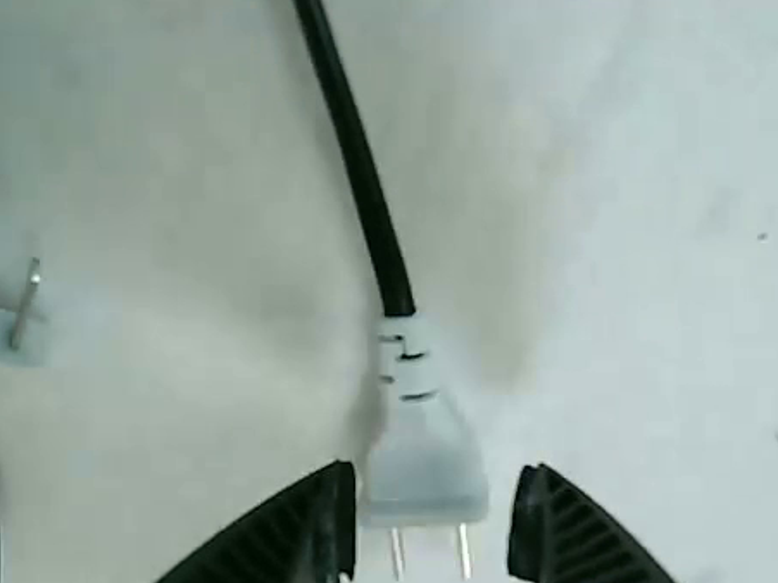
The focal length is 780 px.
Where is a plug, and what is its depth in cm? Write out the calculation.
Pixel: (423, 468)
Endpoints: (373, 445), (478, 445)
Span in pixels = 478 − 373 = 105 px
Actual span ≈ 1.8 cm
Distance = focal length × actual span ÷ span in pixels = 780 × 1.8 ÷ 105 = 13.4 cm
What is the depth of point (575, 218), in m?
0.12
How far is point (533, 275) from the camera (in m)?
0.12
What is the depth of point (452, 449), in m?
0.13
